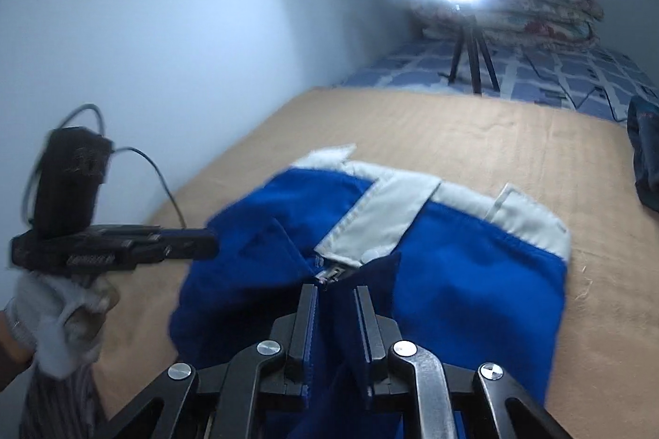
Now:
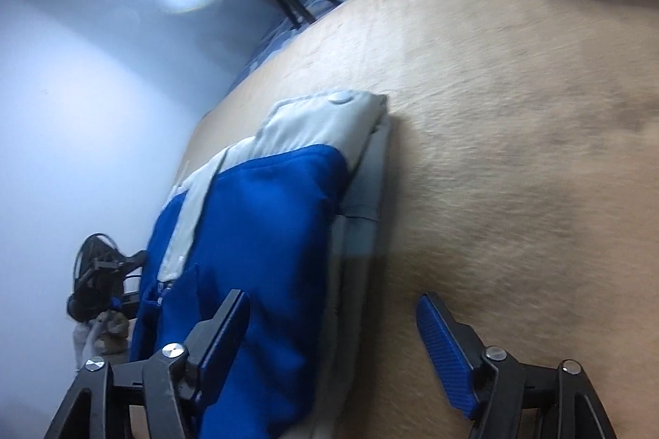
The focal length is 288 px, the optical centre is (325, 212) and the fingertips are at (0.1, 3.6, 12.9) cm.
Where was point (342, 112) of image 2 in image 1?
[566, 241]
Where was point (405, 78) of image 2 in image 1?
[572, 226]
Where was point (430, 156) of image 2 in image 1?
[584, 293]
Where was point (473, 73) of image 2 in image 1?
[610, 254]
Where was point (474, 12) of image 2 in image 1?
[617, 207]
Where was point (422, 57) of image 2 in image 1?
[583, 216]
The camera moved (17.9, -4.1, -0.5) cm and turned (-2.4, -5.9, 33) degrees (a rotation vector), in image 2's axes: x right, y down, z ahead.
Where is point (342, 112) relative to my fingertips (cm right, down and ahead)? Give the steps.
In image 1: (566, 241)
Lens distortion: too large to triangulate
Depth ≈ 16.0 cm
Right of the camera ≈ 1.0 cm
Down from the camera ≈ -5.8 cm
From the fingertips = (right, down, depth) − fingertips = (1.0, -5.8, 16.0) − (0.1, 3.6, 12.9) = (0.9, -9.4, 3.1) cm
If I closed now, would that point be between the fingertips? no
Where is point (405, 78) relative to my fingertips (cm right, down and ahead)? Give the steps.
In image 1: (572, 226)
Lens distortion: too large to triangulate
Depth ≈ 19.0 cm
Right of the camera ≈ 5.9 cm
Down from the camera ≈ -9.8 cm
From the fingertips = (right, down, depth) − fingertips = (5.9, -9.8, 19.0) − (0.1, 3.6, 12.9) = (5.8, -13.4, 6.1) cm
If I closed now, would that point be between the fingertips? no
